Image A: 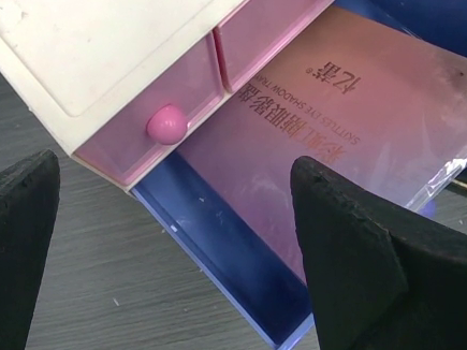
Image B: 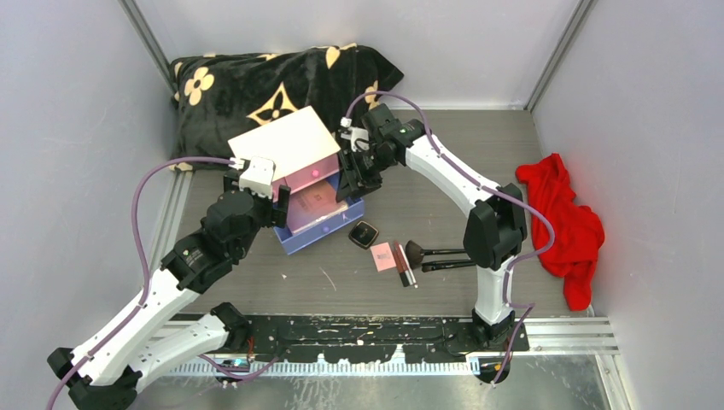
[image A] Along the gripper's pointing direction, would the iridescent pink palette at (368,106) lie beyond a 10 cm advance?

nope

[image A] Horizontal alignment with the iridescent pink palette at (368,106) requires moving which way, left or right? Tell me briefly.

Confirmed: right.

